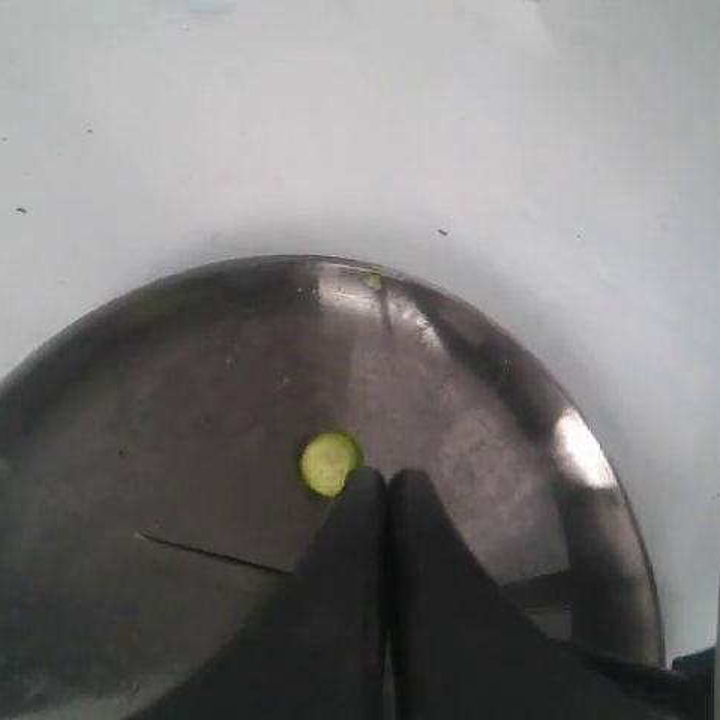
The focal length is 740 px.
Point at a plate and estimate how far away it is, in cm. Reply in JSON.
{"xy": [201, 360], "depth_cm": 26.2}
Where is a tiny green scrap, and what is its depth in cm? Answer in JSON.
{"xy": [372, 278], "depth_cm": 29.5}
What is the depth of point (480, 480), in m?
0.295
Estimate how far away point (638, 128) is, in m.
0.419
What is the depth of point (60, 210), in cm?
26.0
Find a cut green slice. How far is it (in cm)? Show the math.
Pixel: (330, 462)
Edge pixels: (309, 489), (348, 434)
Size in the image = √((348 − 309)² + (489 − 434)²) = 67 px
Actual size ≈ 2.4 cm
Depth = focal length × actual size / size in the image = 740 × 2.4 / 67 = 26.5 cm
